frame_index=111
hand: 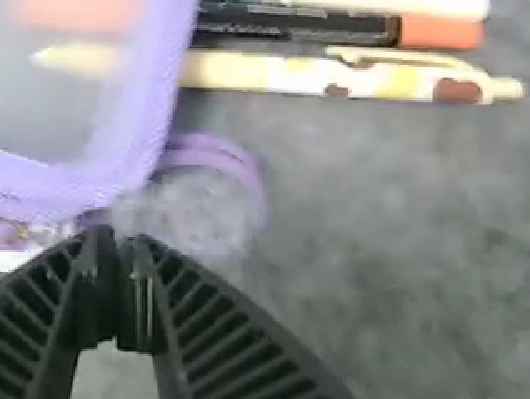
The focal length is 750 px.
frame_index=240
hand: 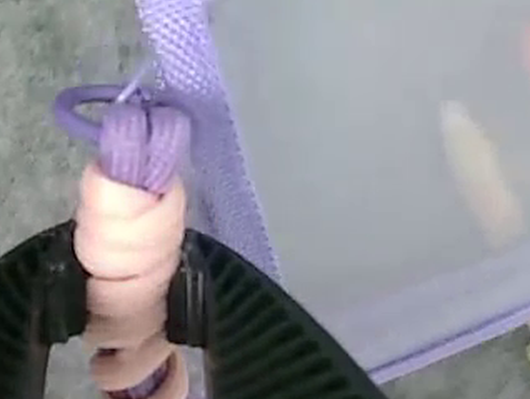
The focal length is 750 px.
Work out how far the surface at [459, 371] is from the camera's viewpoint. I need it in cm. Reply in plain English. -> Its depth is about 24.1 centimeters.
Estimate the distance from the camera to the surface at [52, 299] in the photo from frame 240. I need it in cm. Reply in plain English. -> Depth: 11.2 centimeters.
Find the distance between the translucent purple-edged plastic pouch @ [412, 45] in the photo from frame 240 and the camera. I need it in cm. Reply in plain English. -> I'd say 19.8 centimeters.
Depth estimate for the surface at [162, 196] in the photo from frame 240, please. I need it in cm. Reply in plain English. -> The camera is 11.3 centimeters from the surface at [162, 196] in the photo from frame 240.
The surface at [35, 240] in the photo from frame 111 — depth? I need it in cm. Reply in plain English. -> Roughly 20.2 centimeters from the viewpoint.
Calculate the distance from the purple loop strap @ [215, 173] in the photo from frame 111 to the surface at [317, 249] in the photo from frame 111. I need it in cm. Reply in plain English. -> Looks like 3.6 centimeters.
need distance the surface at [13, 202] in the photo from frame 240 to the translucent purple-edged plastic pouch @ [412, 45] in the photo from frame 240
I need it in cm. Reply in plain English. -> Close to 11.2 centimeters.
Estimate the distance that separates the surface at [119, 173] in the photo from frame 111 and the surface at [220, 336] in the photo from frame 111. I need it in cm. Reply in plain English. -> Around 8.8 centimeters, point to point.
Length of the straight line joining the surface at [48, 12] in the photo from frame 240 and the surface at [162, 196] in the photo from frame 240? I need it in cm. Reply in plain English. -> Straight line: 8.6 centimeters.
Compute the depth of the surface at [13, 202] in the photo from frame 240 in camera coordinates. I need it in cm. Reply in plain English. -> 19.4 centimeters or so.
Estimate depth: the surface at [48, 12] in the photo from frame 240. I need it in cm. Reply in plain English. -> Estimated at 17.6 centimeters.
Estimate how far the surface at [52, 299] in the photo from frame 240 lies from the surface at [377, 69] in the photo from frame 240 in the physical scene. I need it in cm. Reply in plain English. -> Just about 11.7 centimeters.
